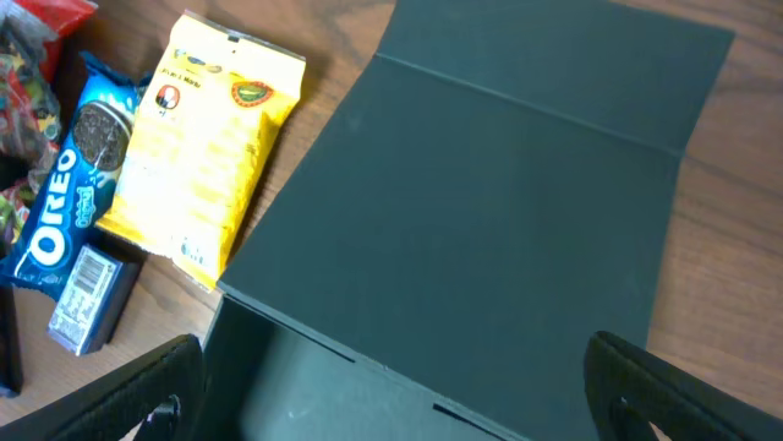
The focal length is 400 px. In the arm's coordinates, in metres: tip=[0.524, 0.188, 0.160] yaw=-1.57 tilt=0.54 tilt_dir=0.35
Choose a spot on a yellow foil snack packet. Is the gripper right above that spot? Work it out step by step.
Yellow foil snack packet: at (222, 97)
Going straight down, the gripper lands at: (429, 307)
Gap right in the image ≈ -0.145 m
Gap up in the image ≈ 0.129 m
Image right, in the arm's axes = (cos(yaw), sin(yaw)) = (cos(-1.57), sin(-1.57)) = (0.001, -1.000)
Image up, in the arm's axes = (-sin(yaw), cos(yaw)) = (1.000, 0.001)
Move = gap right × image right + gap up × image up = -0.145 × (0.001, -1.000) + 0.129 × (1.000, 0.001) = (0.129, 0.145) m
New position = tip + move = (0.524, 0.188) + (0.129, 0.145) = (0.653, 0.333) m
Length of the move = √(0.129² + 0.145²) = 0.194 m
Lined up (within 0.02 m)? 0.194 ≥ 0.02, so no
